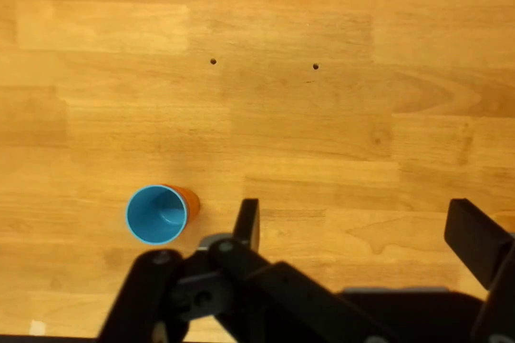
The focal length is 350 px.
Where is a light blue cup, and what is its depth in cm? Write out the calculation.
Pixel: (153, 217)
Opposite edges: (136, 237), (180, 187)
Apparent size = sqrt((180 - 136)^2 + (237 - 187)^2) = 67 px
Real size ≈ 9.4 cm
Distance from the camera = focal length * real size / apparent size = 350 * 9.4 / 67 = 49.1 cm
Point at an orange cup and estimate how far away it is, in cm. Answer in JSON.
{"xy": [193, 202], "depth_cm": 52.0}
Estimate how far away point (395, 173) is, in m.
0.54
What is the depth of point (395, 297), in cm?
9.4
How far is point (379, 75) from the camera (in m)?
0.54
